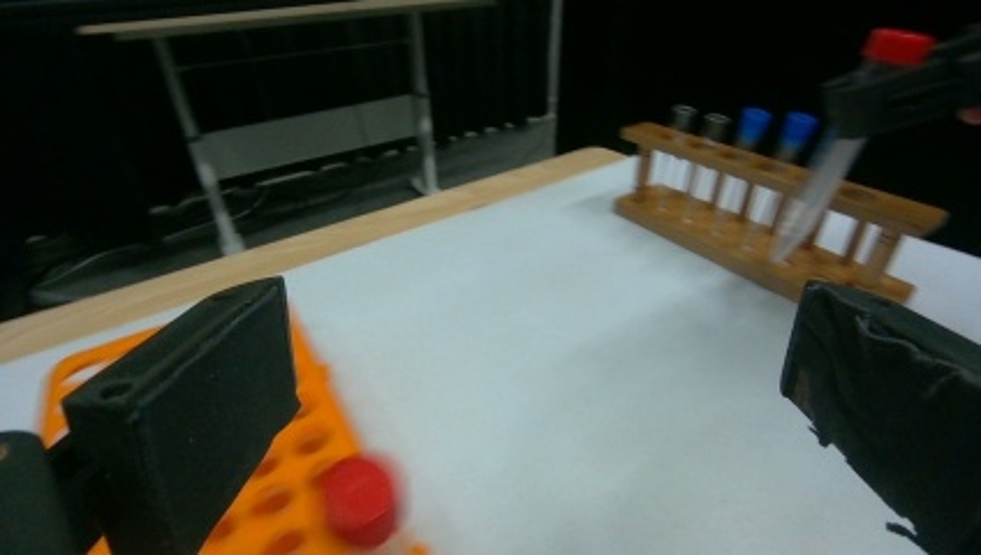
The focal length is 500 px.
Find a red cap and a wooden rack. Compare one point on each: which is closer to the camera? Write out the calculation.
Red cap: pixel (896, 47), depth ~ 21.7 cm
Wooden rack: pixel (713, 230), depth ~ 43.9 cm
Compare the depths: 21.7 < 43.9
Closer: red cap
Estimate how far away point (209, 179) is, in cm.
153.6
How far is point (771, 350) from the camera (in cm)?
33.4
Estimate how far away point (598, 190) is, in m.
0.55
